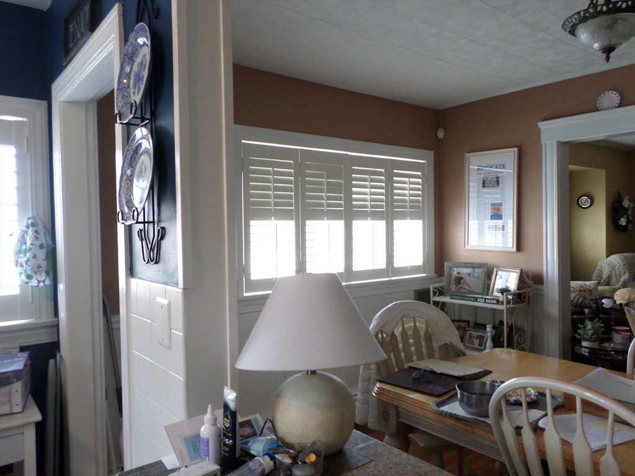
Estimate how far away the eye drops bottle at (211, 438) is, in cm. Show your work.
Edge pixels: (210, 404), (210, 461)
True size ≈ 13.1 cm
Size in the image = 461 − 404 = 57 px
Focal length ≈ 460 px
Depth = focal length × true size / size in the image = 460 × 13.1 / 57 = 105.7 cm
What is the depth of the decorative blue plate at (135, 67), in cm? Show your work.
Edge pixels: (142, 22), (125, 123)
True size ≈ 27.2 cm
Size in the image = √((142 − 125)² + (123 − 22)²) = 102 px
Depth = focal length × true size / size in the image = 460 × 27.2 / 102 = 122.7 cm
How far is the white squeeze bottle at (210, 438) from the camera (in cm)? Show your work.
Edge pixels: (210, 404), (210, 461)
True size ≈ 13.1 cm
Size in the image = 461 − 404 = 57 px
Depth = focal length × true size / size in the image = 460 × 13.1 / 57 = 105.7 cm
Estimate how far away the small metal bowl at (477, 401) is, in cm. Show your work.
Edge pixels: (456, 385), (499, 385)
True size ≈ 15.3 cm
Size in the image = 499 − 456 = 43 px
Depth = focal length × true size / size in the image = 460 × 15.3 / 43 = 163.7 cm
